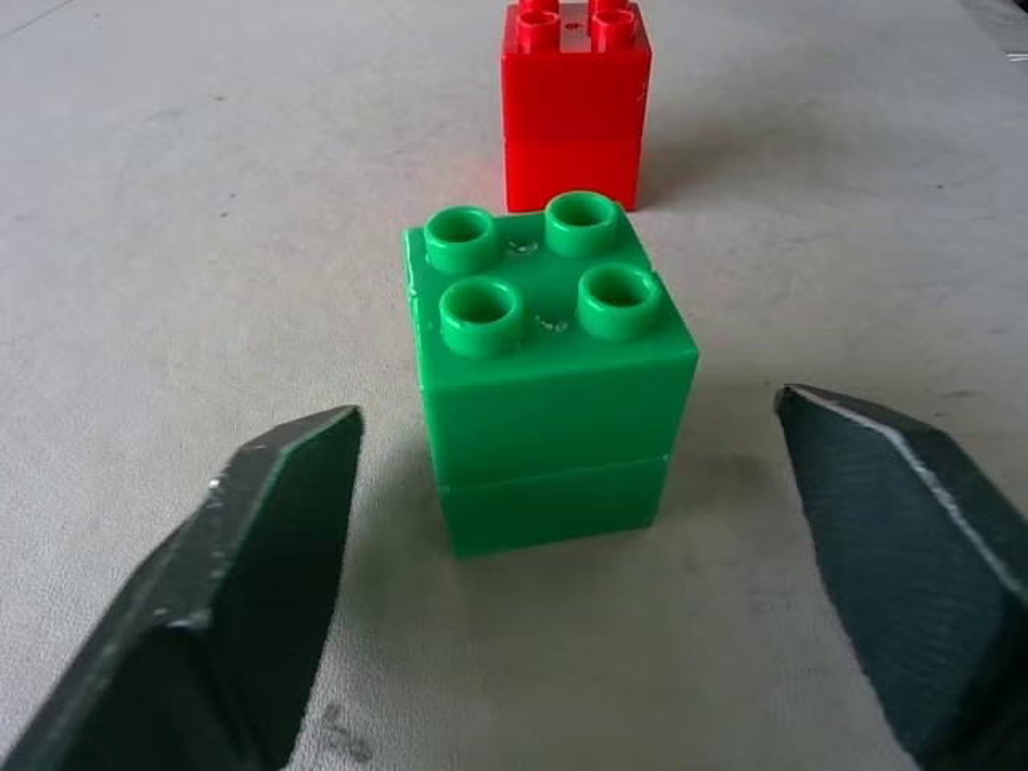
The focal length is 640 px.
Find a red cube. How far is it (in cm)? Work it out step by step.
Pixel: (574, 110)
Opposite edges: (503, 106), (644, 106)
Span in pixels = 644 - 503 = 141 px
True span ≈ 3.0 cm
Distance from the camera = focal length × true span / span in pixels = 640 × 3.0 / 141 = 13.6 cm
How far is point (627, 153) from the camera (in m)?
0.141
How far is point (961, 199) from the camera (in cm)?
15.1
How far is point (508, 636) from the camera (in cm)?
8.8
